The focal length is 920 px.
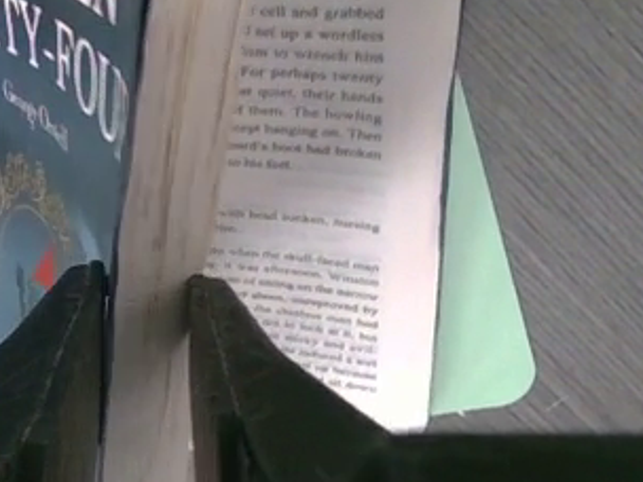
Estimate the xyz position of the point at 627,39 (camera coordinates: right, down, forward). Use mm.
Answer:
(73, -50, 236)

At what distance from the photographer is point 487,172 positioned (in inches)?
9.97

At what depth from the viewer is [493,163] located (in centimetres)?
25.2

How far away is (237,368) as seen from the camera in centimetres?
11.2

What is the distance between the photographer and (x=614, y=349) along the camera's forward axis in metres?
0.272

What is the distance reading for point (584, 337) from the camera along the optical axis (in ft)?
0.891

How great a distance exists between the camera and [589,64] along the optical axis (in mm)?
239

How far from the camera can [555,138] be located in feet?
0.814

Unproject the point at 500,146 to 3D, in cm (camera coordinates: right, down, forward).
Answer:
(4.5, -2.5, 25.0)

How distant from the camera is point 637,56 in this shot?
0.237 m

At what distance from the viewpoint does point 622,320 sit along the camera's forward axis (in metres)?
0.268
